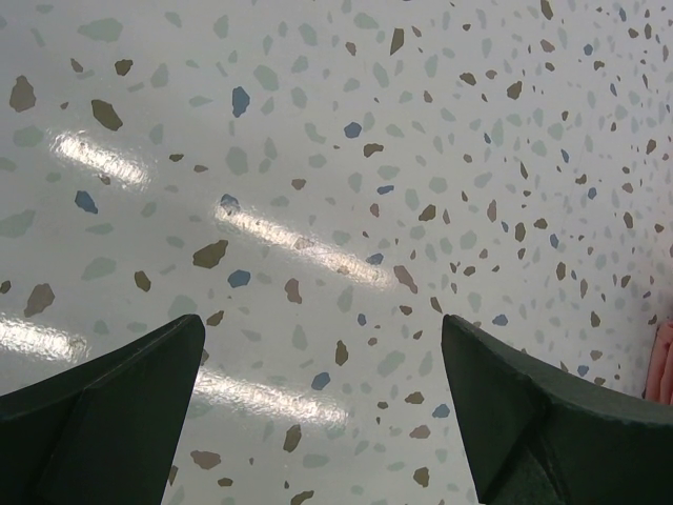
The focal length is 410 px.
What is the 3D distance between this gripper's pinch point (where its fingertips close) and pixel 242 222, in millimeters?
159

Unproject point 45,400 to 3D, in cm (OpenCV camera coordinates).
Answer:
(-5.5, 2.7, 7.5)

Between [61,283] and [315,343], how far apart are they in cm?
16.9

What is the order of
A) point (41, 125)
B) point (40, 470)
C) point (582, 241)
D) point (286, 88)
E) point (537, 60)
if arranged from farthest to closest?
point (582, 241) > point (537, 60) > point (286, 88) > point (41, 125) > point (40, 470)

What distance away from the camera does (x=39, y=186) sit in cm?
23.7

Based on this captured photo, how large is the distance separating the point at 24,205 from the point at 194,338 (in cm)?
17.3

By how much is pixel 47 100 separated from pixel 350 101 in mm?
200

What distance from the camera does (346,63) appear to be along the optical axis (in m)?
0.321

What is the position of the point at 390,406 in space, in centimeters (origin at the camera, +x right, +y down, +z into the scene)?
(3.9, 12.4, 33.6)

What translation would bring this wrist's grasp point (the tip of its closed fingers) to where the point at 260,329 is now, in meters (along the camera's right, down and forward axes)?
(-0.051, 0.028, 0.143)

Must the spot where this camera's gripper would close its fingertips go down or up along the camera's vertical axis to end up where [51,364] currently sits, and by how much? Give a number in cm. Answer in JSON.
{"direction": "down", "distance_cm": 4.0}

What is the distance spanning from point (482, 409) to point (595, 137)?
0.452m

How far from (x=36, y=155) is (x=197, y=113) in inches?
3.81

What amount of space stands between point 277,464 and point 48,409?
0.258m

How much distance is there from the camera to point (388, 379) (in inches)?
13.21

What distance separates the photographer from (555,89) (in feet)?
1.384

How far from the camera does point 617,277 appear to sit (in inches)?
18.23

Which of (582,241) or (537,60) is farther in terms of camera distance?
(582,241)

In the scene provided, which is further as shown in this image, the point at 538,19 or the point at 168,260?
the point at 538,19

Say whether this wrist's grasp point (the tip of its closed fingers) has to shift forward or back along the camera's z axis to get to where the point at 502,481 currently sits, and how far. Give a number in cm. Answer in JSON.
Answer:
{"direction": "back", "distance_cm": 5.4}

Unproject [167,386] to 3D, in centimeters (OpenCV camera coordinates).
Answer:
(-5.0, 3.8, 11.7)

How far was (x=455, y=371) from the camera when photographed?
0.425ft

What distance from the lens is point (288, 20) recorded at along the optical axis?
301 mm

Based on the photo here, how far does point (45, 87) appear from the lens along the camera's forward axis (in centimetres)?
23.8

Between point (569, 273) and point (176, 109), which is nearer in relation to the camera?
point (176, 109)

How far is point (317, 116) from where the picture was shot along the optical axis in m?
0.310

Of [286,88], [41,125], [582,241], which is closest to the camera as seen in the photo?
[41,125]
